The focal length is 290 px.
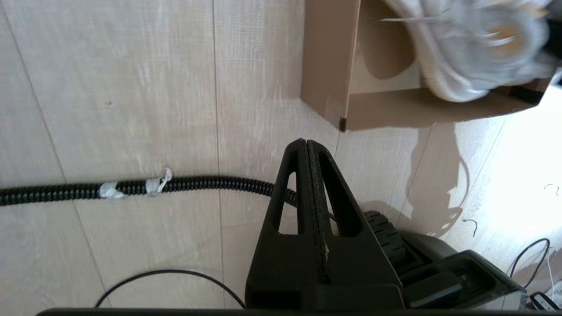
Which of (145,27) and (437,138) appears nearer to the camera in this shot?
(145,27)

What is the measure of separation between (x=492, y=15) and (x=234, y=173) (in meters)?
0.391

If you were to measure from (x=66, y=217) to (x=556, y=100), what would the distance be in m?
0.970

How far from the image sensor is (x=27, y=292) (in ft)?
1.498

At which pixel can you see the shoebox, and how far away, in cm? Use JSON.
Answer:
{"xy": [327, 66], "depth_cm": 34.2}

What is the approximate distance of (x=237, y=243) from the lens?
54.5 centimetres

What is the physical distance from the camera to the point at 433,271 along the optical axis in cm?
45.0

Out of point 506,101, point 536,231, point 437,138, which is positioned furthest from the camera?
point 536,231

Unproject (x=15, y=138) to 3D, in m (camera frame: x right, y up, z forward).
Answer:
(-0.321, 0.028, 0.347)

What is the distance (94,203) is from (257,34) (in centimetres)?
33.7

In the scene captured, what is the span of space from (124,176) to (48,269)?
206 millimetres

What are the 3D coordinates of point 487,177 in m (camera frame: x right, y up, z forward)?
(0.506, -0.038, 0.688)

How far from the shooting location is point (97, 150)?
38.4 centimetres

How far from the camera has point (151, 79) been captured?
36.2cm

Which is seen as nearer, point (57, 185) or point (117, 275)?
point (57, 185)

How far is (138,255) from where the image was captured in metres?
0.489

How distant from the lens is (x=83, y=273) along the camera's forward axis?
47.2 cm

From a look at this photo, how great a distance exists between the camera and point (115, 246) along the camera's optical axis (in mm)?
465
